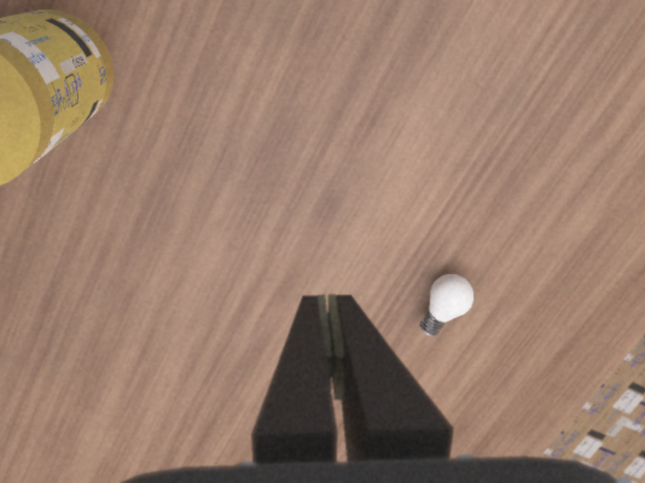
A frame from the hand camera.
1. Please report the left/right offset of the bulb @ x=447, y=302 from the gripper.
9.1 cm right.
2. Please report the left/right offset of the bottle @ x=7, y=94 from the gripper.
12.0 cm left.
3. Please report the left/right offset of point x=232, y=320 from the gripper.
5.0 cm left.
4. Please report the left/right offset of point x=170, y=415 from the gripper.
10.1 cm left.
5. Please report the left/right offset of point x=594, y=244 from the gripper.
19.5 cm right.
6. Looking down the gripper's axis, how far ahead of the tips is the bottle @ x=7, y=94?
9.9 cm.
7. Report the distance the bulb @ x=447, y=302 lies ahead of the fingertips along the gripper's heading.
17.8 cm.
